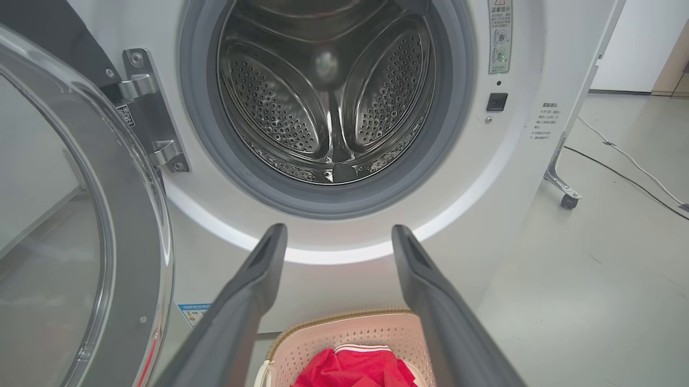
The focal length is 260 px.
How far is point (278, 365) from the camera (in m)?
0.376
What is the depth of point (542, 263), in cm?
69.4
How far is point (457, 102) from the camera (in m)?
0.297
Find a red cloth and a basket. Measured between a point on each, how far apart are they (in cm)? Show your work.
Red cloth: pixel (350, 366), depth ~ 39.2 cm
Basket: pixel (384, 327), depth ~ 42.5 cm
Difference across the image ~ 6.9 cm
Depth difference = 42.5 - 39.2 = 3.3 cm
Straight-line distance = sqrt(difference across the image**2 + depth difference**2) = sqrt(6.9**2 + 3.3**2) = 7.6 cm
